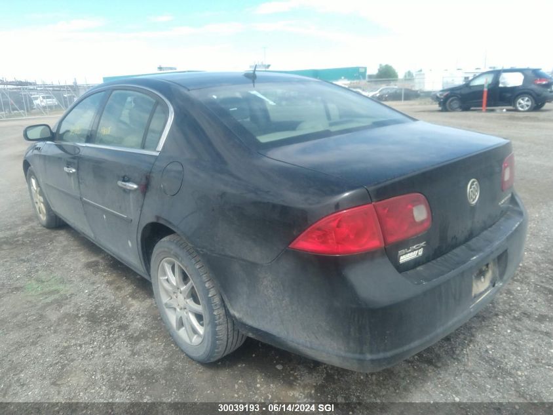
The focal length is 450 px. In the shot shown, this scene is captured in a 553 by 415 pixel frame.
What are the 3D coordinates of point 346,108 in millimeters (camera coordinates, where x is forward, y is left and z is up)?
(3043, -469, 665)

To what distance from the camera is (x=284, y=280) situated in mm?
1923

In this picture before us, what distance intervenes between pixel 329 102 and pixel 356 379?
1.75m

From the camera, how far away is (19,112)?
27074 millimetres

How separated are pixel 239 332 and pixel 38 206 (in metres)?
3.64

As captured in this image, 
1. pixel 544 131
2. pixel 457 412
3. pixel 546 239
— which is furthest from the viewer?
pixel 544 131

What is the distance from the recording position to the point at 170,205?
245 centimetres

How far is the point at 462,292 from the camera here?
81.3 inches

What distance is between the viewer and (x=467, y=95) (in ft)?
57.7

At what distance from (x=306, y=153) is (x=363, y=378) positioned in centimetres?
122

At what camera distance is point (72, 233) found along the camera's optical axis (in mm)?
4877

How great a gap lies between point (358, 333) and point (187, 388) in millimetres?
1063

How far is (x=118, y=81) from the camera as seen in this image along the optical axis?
3.42m

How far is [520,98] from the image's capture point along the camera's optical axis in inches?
637

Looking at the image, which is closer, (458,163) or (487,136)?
(458,163)

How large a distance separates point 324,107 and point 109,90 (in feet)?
5.46

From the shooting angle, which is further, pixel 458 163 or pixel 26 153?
pixel 26 153

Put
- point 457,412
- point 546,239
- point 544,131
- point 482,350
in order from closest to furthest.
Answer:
1. point 457,412
2. point 482,350
3. point 546,239
4. point 544,131

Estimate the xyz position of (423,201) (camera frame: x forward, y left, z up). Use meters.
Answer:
(1.95, -0.63, 0.03)

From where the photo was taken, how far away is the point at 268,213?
1945mm

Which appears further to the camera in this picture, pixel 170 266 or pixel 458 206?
pixel 170 266

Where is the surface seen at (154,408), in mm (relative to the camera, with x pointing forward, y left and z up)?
(2229, 601, -986)

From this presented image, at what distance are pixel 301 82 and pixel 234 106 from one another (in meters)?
0.86
